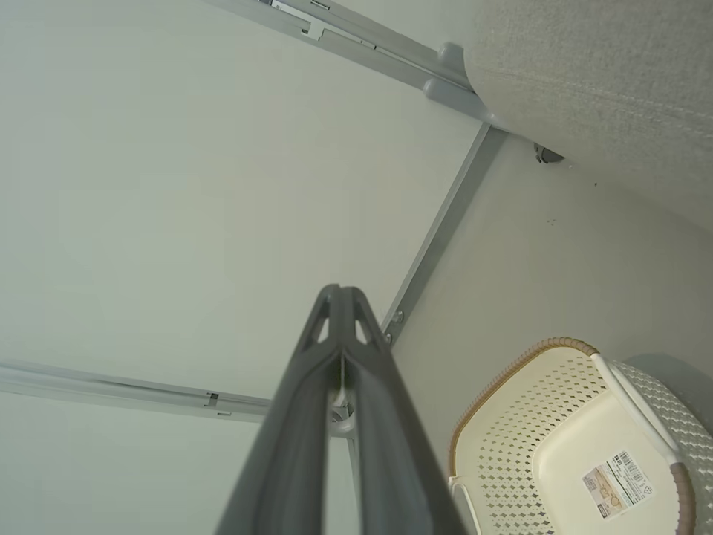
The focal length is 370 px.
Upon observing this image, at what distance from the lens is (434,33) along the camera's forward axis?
70.7 centimetres

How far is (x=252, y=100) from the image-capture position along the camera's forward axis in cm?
70.6

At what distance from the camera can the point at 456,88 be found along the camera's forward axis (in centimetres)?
75.3

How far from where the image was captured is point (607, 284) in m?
0.552

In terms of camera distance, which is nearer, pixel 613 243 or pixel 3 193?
pixel 613 243

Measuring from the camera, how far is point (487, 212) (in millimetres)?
845

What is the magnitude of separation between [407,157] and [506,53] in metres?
0.489

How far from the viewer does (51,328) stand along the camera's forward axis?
2.813 feet

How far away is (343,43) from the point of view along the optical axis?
688 millimetres

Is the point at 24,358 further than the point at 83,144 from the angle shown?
Yes

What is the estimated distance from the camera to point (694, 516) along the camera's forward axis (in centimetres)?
26.9

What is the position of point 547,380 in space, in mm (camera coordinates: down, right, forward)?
(146, 245, 486)

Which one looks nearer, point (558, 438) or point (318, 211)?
point (558, 438)

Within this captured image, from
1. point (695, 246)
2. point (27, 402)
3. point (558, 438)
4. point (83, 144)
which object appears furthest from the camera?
point (27, 402)

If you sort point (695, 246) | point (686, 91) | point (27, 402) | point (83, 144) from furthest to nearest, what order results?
point (27, 402) → point (83, 144) → point (695, 246) → point (686, 91)

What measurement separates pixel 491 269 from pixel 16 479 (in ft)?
3.506

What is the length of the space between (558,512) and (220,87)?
2.949ft

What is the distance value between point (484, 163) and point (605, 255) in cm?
38.5

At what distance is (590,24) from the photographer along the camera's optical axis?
24.0 cm

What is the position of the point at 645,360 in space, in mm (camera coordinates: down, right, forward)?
(119, 368, 483)

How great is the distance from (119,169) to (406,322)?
0.809m

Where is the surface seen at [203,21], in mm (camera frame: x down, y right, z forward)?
(-445, -276, 626)

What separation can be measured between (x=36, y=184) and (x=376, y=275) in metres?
0.792
